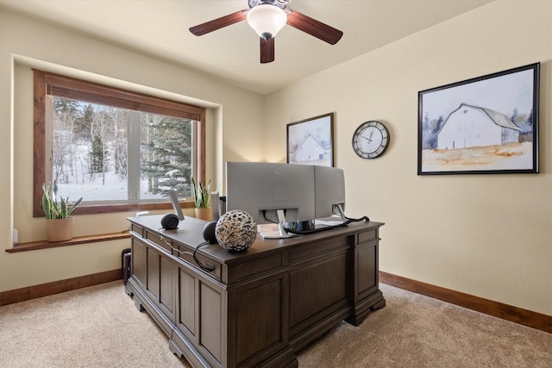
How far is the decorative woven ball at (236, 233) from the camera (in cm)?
135.8
